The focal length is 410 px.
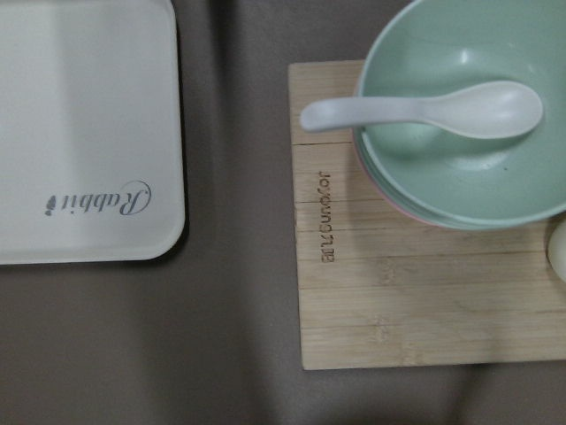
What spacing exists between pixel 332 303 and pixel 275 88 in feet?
0.58

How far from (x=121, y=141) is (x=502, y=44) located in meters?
0.28

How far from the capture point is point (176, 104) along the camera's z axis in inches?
12.95

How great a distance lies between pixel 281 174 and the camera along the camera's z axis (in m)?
0.33

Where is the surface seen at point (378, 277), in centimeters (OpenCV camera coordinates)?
(7.3, 5.2, 32.0)

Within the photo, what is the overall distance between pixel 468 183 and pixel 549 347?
6.67 inches

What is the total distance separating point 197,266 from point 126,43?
19.0cm

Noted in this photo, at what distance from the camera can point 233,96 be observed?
330mm

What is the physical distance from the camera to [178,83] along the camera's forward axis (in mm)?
329

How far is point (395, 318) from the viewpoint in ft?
1.05

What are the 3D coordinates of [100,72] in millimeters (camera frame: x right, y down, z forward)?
(-149, -113, 332)

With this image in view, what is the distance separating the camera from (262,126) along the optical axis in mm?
330

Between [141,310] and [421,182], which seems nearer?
[421,182]

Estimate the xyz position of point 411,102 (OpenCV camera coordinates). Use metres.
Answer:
(0.069, -0.059, 0.221)

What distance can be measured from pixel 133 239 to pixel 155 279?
0.121 ft

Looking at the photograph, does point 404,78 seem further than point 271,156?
No

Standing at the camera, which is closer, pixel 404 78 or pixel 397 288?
pixel 404 78

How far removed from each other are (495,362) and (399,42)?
0.26 meters

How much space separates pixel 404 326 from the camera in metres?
0.32

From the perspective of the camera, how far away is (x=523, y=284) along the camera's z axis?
0.32m

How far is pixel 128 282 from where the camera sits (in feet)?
1.09
